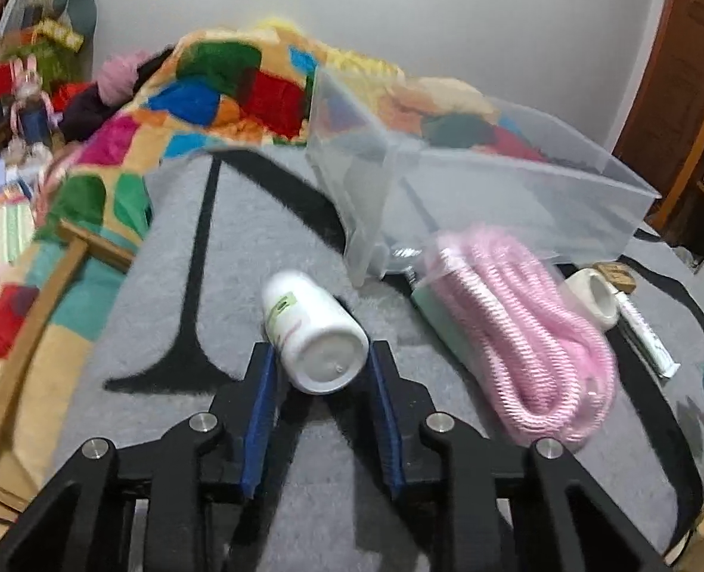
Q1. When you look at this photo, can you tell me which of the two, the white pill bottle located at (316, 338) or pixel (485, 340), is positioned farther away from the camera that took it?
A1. Pixel (485, 340)

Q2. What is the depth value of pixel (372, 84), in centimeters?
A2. About 25.7 cm

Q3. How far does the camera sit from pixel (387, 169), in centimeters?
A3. About 14.4 cm

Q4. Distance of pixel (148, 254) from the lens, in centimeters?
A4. About 17.5 cm

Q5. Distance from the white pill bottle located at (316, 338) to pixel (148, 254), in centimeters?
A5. About 12.3 cm

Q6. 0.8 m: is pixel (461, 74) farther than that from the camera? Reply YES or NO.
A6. YES

